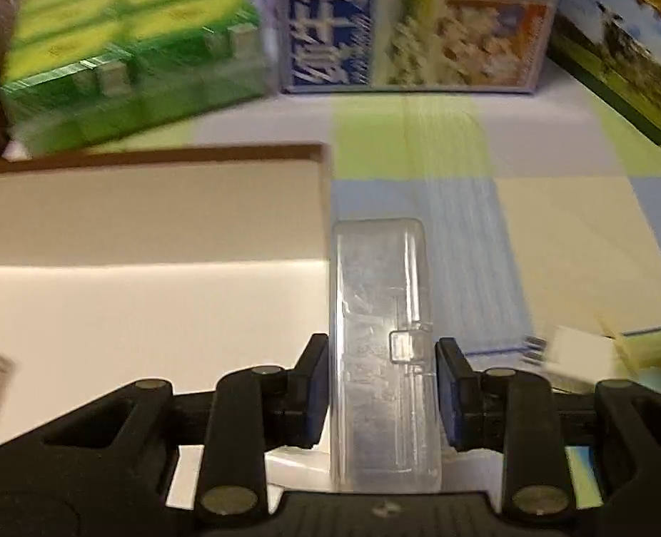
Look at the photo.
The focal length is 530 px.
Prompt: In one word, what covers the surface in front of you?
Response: Tablecloth

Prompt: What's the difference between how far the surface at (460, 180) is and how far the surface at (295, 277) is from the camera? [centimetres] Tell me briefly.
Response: Looks like 6.4 cm.

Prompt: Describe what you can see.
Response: Black gripper fingers are on either side of a clear, narrow case beside an open box with a white interior, on a checked cloth with colourful packages at the back.

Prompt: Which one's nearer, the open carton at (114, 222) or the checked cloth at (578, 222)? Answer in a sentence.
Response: The open carton is nearer the lens.

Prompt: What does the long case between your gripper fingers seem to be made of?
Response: Clear plastic

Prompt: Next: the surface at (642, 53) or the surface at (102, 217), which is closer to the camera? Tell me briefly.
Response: Going with the surface at (102, 217).

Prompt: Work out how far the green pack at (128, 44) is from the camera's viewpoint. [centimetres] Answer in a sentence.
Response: That's 44.4 cm.

